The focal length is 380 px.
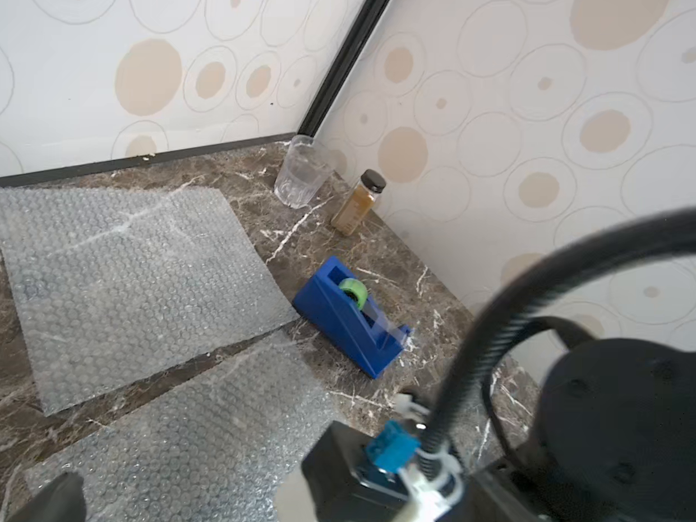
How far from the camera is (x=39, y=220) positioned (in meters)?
0.370

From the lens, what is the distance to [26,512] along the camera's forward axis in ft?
0.209

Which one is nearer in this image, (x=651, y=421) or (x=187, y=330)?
(x=651, y=421)

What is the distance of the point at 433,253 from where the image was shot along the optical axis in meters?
0.854

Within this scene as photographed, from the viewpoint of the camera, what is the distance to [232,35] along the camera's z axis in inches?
22.06

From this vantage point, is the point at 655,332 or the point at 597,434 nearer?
the point at 597,434

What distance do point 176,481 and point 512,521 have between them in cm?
32.3

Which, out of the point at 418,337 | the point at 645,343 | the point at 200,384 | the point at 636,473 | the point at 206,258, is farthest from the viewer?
the point at 418,337

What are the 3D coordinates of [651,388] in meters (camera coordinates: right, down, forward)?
(0.104, 0.043, 0.155)

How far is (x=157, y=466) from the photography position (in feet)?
1.001

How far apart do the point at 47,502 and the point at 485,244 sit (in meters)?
0.807

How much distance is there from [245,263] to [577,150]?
1.844 ft

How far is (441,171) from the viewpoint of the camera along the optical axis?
0.805 metres

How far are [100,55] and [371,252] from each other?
501 millimetres

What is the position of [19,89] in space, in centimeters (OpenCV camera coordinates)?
(-36.4, -18.1, 36.5)

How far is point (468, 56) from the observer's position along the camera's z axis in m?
0.731

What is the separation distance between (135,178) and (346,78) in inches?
20.24

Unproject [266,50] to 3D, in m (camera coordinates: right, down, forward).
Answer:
(-0.142, -0.333, 0.639)

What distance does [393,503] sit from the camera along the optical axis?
5.55 inches

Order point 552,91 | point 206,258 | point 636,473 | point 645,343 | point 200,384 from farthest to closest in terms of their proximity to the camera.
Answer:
1. point 552,91
2. point 206,258
3. point 200,384
4. point 645,343
5. point 636,473

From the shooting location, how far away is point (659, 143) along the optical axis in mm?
657

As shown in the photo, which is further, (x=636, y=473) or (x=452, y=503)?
(x=452, y=503)

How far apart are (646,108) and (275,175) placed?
1.838ft
